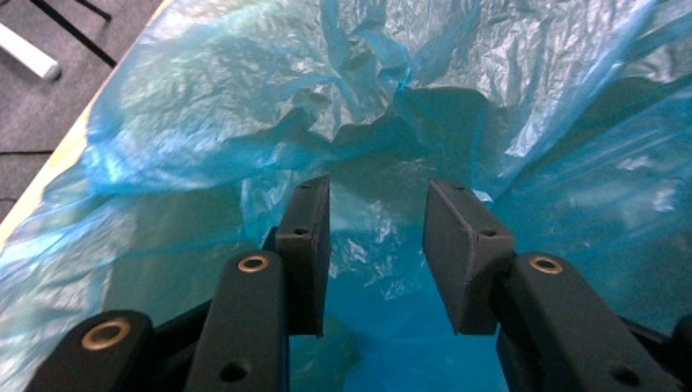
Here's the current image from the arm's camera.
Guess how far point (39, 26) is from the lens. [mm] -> 1283
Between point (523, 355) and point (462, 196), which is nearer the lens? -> point (523, 355)
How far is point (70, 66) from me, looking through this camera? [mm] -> 1212
